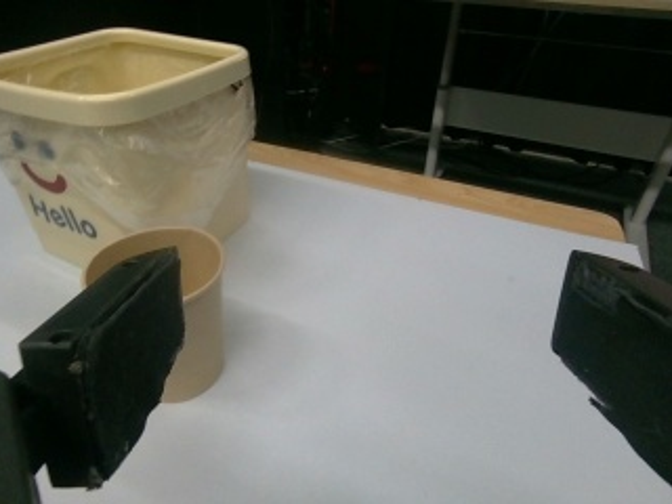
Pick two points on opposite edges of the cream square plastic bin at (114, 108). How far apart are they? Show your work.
Physical size ≈ 18.7 cm
Edges: (1, 165), (255, 116)
Size in the image = √((255 - 1)² + (165 - 116)²) = 259 px
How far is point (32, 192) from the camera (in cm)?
33.6
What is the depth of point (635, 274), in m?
0.08
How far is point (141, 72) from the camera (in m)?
0.42
